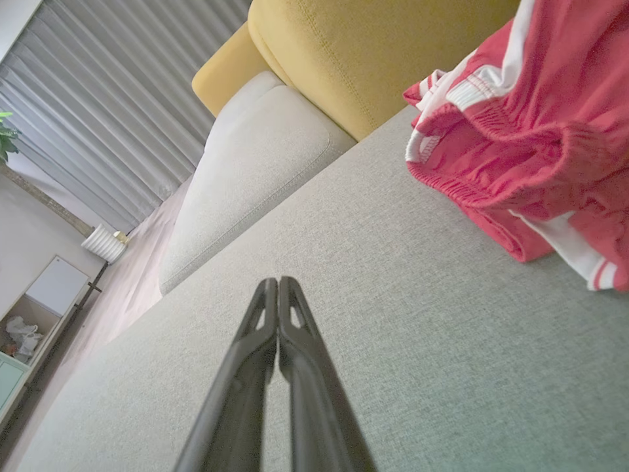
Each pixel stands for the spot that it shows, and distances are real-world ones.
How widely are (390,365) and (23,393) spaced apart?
2.821 metres

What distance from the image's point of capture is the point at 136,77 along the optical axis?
10.749 feet

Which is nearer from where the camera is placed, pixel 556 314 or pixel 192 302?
pixel 556 314

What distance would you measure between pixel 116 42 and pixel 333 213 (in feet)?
12.789

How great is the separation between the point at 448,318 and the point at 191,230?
66.3cm

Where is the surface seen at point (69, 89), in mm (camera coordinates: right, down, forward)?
(-2575, -1559, 3177)

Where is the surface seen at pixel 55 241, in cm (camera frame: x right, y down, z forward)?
(-263.8, 4.3, 297.7)

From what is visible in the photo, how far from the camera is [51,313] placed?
2228 millimetres

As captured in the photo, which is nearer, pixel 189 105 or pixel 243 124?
pixel 243 124

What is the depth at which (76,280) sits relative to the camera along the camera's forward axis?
253.5cm

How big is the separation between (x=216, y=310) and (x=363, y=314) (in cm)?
18.9

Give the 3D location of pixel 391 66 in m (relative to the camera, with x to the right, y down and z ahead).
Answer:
(0.115, -0.256, 0.523)

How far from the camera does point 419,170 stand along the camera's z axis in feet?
0.720

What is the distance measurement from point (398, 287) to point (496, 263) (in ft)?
0.193

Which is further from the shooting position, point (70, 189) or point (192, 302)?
point (70, 189)

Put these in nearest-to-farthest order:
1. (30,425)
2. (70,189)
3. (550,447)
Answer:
(550,447)
(30,425)
(70,189)

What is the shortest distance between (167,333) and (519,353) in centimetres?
37.2

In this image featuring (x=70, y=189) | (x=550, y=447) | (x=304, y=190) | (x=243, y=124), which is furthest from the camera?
(x=70, y=189)

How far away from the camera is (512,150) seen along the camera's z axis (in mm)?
201

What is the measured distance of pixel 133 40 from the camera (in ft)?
10.255

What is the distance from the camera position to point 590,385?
14.2 centimetres

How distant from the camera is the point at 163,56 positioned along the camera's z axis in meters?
3.245

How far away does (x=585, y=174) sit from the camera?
0.465ft
